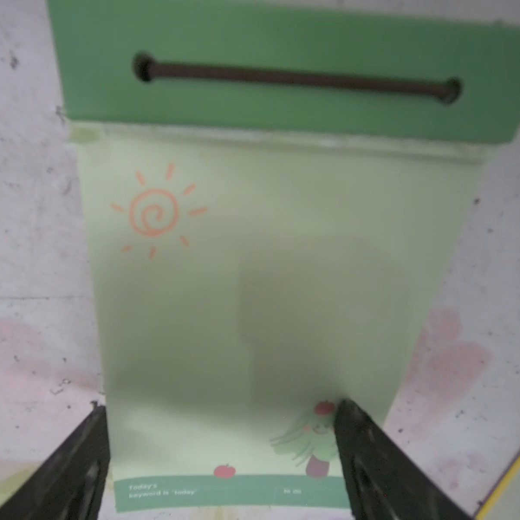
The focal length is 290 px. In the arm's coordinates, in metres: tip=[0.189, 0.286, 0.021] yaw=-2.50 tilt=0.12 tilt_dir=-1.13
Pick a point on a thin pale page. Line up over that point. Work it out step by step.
Thin pale page: pixel (269, 246)
Where the gripper would land: (222, 422)
Error right in the picture ≈ 0.012 m
Error up in the picture ≈ 0.057 m
Picture right, in the arm's axes = (cos(yaw), sin(yaw)) = (cos(-2.50), sin(-2.50)) = (-0.801, -0.598)
Picture up, in the arm's axes = (-sin(yaw), cos(yaw)) = (0.598, -0.801)
Move = error right * picture right + error up * picture up = 0.012 * (-0.801, -0.598) + 0.057 * (0.598, -0.801) = (0.024, -0.053) m
Target = tip + move = (0.189, 0.286) + (0.024, -0.053) = (0.213, 0.233) m
Length of the move = sqrt(0.024^2 + (-0.053)^2) = 0.058 m
Lined up before the move (within 0.02 m)? 0.058 >= 0.02, so no
